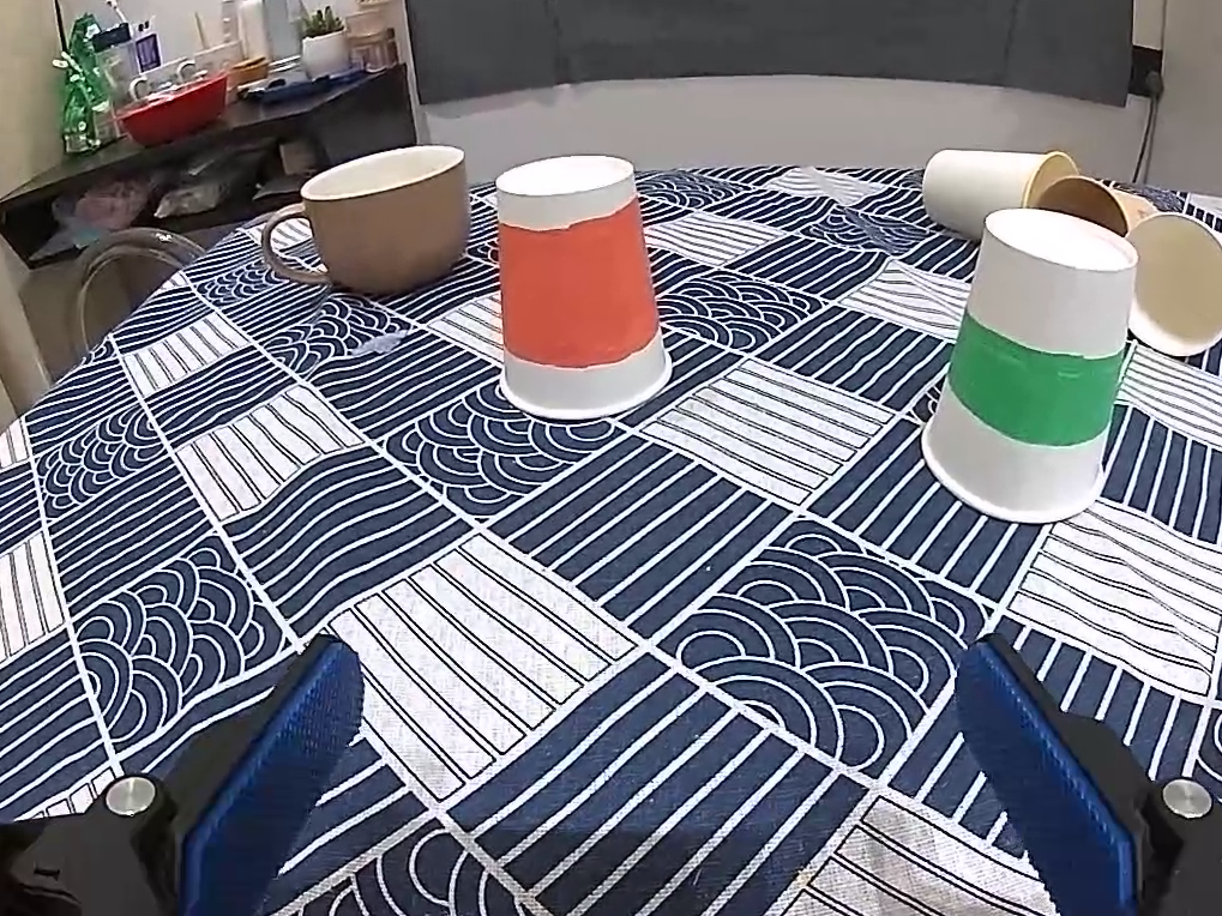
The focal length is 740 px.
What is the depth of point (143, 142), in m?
0.772
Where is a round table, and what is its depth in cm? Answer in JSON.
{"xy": [59, 494], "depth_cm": 26.4}
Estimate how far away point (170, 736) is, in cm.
16.9
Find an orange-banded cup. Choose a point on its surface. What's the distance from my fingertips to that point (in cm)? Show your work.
Where the fingertips would meet: at (653, 627), depth ~ 13.1 cm
Orange-banded cup: at (581, 302), depth ~ 27.4 cm
Forward = object depth - fingertip depth = 27.4 - 13.1 = 14.3 cm
Right of the fingertips ~ -2.7 cm
Down from the fingertips ~ -8.4 cm
Distance = sqrt(forward**2 + right**2 + down**2) = sqrt(14.3**2 + (-2.7)**2 + (-8.4)**2) = 16.8 cm
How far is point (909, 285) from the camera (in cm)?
38.3
